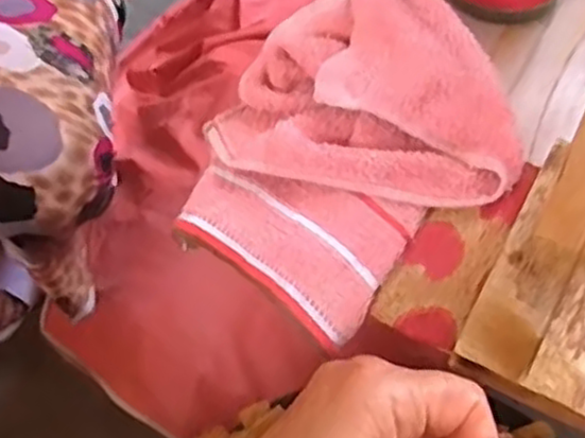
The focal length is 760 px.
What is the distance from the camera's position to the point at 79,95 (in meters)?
0.584

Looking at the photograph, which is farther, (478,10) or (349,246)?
(478,10)

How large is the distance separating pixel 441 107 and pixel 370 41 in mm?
62

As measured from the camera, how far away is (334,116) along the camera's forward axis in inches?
17.30

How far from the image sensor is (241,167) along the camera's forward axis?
1.467ft

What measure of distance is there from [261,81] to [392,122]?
9.1 centimetres

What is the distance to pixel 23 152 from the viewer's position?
54.1 centimetres

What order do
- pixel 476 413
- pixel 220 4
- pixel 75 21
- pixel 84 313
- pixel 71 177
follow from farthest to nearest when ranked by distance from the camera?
pixel 220 4
pixel 84 313
pixel 75 21
pixel 71 177
pixel 476 413

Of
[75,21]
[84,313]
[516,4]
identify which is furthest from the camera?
[84,313]

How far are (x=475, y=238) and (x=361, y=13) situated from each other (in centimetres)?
15.8

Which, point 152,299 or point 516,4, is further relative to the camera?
point 152,299

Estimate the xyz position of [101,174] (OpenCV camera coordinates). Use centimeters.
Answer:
(-14.8, -3.5, 60.0)

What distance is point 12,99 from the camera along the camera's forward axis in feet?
1.801

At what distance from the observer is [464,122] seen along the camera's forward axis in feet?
1.426

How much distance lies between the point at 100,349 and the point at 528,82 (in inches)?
18.80

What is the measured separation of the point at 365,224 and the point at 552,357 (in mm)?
120

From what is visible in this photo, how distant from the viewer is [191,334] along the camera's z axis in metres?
0.728

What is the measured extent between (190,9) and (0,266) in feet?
1.232

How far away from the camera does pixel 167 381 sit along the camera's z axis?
2.395ft

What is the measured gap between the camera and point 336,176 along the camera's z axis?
42.9cm

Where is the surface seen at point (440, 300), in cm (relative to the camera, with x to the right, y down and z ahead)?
(7.8, 4.3, 40.1)

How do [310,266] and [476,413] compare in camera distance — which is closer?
[476,413]

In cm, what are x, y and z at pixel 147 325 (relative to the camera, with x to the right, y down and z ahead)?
(-13.8, 10.0, 73.9)
